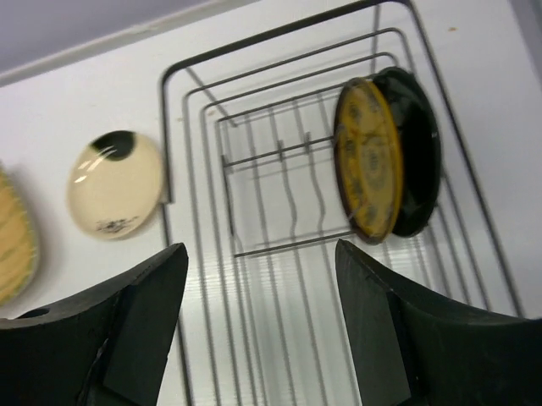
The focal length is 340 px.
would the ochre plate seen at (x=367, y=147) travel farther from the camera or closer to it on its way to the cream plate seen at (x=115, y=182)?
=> farther
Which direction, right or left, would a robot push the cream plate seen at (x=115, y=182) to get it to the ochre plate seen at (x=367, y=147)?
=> right
